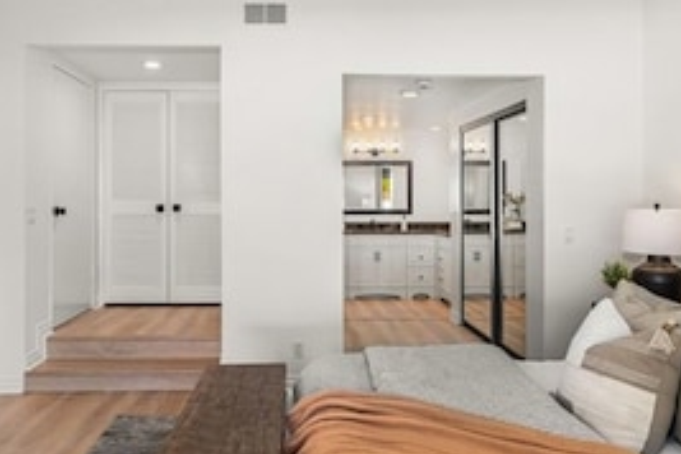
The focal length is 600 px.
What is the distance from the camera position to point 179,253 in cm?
547

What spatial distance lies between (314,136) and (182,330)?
70.9 inches

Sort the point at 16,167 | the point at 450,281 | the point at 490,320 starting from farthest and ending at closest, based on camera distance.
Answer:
the point at 450,281 → the point at 490,320 → the point at 16,167

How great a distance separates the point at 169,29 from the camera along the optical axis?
3.56 m

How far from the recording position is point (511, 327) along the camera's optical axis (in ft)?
14.8

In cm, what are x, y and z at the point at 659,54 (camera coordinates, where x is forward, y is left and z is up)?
(365, -186, 103)

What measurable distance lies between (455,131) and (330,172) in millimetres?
2564

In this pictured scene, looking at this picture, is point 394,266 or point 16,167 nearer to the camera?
point 16,167

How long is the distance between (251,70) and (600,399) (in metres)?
2.66

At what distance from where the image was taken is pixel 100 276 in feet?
17.6

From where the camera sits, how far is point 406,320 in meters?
5.95

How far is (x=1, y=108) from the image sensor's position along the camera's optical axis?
352 centimetres

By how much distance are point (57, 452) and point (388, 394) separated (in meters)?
1.84

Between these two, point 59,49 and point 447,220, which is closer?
point 59,49

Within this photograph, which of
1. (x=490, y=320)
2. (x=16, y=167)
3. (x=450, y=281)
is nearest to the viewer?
(x=16, y=167)

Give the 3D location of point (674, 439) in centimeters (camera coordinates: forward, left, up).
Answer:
(191, -98, -63)

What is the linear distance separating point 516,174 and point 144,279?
11.0 feet

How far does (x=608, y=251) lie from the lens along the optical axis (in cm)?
394

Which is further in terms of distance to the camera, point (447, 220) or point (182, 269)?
point (447, 220)

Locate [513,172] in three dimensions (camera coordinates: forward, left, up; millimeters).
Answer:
(4450, -1231, 416)

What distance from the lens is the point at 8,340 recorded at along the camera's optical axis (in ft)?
11.8

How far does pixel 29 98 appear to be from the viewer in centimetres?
357

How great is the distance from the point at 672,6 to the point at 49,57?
150 inches
